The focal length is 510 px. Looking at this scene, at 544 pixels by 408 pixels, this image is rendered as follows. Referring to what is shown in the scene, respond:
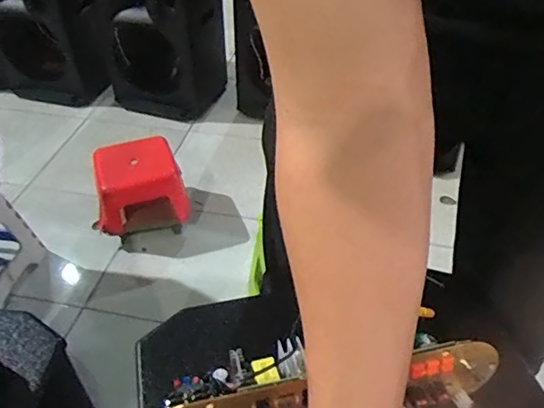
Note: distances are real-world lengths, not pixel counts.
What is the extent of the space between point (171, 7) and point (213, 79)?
0.339 metres

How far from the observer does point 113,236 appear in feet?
4.452

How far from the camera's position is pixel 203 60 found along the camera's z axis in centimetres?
192.6

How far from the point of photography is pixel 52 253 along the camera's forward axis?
131.5 centimetres

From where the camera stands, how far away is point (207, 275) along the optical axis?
1.308 meters

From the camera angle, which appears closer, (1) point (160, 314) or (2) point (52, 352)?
(2) point (52, 352)

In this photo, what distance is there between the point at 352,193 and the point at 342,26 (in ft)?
0.271

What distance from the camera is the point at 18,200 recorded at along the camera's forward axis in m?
1.493

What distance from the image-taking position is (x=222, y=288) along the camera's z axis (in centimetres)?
128.1

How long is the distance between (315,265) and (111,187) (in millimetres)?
1113

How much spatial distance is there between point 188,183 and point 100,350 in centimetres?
61.5

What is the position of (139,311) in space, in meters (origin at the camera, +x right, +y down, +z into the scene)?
(-0.320, 0.259, 1.219)

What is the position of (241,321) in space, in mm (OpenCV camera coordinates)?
(-31, 120, 515)

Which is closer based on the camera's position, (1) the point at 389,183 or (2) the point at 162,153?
(1) the point at 389,183

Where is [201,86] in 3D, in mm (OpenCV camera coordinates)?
(-270, -452, 1957)

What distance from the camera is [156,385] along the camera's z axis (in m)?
0.463

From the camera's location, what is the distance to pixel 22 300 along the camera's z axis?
3.950 feet

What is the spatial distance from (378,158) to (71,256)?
1.209m

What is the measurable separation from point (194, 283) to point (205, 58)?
97.8cm

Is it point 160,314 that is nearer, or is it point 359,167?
point 359,167

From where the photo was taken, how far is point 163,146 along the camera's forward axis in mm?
1430

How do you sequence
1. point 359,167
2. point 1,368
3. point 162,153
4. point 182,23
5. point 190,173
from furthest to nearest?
point 182,23 → point 190,173 → point 162,153 → point 1,368 → point 359,167

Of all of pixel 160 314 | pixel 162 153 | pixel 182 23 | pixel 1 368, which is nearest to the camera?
pixel 1 368
